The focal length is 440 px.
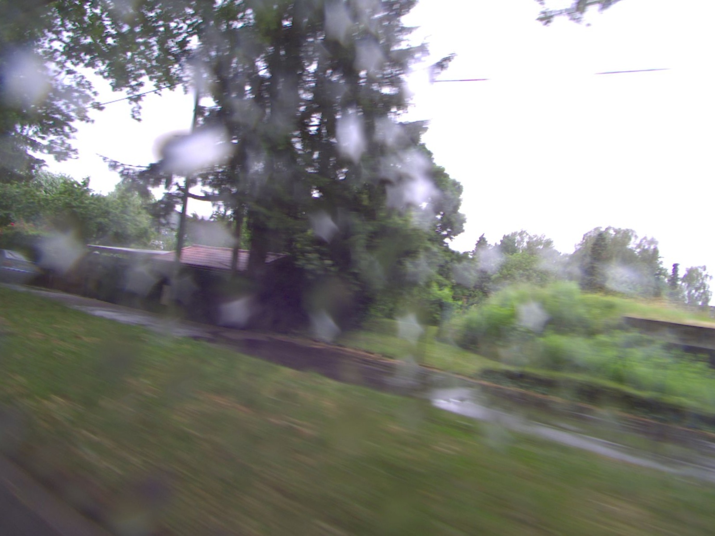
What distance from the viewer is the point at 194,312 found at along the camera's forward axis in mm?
15264

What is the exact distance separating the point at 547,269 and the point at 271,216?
236 feet

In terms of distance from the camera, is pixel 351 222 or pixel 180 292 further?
pixel 180 292

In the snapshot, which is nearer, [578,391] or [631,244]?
[578,391]

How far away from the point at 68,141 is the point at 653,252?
230 feet

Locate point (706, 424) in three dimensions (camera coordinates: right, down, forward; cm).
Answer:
(642, 276, 786)

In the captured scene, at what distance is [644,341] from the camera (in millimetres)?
12511

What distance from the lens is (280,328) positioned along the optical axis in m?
13.3

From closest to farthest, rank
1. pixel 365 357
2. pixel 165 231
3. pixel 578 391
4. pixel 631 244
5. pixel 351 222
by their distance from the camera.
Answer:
pixel 578 391 → pixel 365 357 → pixel 351 222 → pixel 165 231 → pixel 631 244

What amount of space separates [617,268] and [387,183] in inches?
2072

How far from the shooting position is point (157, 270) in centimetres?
1672

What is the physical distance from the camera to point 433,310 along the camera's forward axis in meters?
27.2

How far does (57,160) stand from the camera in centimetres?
1600

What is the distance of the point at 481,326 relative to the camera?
15331 mm

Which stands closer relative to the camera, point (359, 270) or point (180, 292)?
point (359, 270)

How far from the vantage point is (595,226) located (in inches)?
2567

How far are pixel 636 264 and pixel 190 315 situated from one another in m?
64.5

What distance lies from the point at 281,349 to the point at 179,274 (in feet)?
15.9

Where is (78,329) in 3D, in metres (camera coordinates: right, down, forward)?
(-4.91, 1.06, 7.90)

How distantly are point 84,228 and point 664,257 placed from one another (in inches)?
3078

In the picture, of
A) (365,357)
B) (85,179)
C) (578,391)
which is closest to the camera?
(578,391)

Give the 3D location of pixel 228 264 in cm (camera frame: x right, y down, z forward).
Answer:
(-559, -15, 1933)

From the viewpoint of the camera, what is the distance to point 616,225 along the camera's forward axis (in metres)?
65.3
